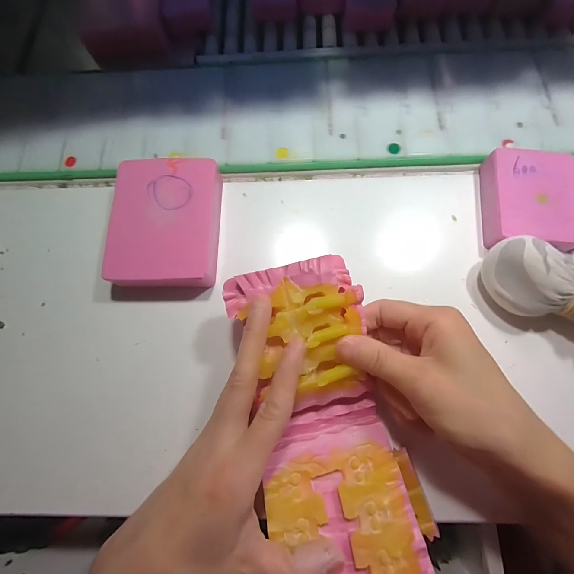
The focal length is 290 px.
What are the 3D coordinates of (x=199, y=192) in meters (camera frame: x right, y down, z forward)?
(-0.067, -0.073, 0.222)

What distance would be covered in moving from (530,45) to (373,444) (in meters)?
0.387

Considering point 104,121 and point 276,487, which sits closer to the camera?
point 276,487

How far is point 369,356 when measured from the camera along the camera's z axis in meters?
0.168

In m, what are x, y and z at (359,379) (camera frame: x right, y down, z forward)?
(0.046, 0.059, 0.183)

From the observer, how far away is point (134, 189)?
0.226 meters

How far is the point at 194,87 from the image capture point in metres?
0.286

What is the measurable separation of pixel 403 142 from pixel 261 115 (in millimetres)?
128

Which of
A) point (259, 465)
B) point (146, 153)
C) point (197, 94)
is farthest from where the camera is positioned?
point (197, 94)

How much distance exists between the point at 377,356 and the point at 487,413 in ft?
0.183

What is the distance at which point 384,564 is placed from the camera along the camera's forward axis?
0.149 m

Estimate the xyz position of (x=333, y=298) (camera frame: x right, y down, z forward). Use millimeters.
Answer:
(28, 7, 171)

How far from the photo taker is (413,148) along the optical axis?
0.246 metres

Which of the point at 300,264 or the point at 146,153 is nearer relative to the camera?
the point at 300,264

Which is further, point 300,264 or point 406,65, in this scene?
point 406,65

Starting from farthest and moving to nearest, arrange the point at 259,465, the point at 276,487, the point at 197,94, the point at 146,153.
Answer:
the point at 197,94, the point at 146,153, the point at 276,487, the point at 259,465

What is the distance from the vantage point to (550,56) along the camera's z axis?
0.267m

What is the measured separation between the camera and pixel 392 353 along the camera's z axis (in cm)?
16.7

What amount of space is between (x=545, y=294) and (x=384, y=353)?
0.118 meters

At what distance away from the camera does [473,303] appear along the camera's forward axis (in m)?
0.220

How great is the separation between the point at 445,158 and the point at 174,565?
0.323m

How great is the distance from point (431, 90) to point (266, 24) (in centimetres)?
18.4

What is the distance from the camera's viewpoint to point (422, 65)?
27.0cm
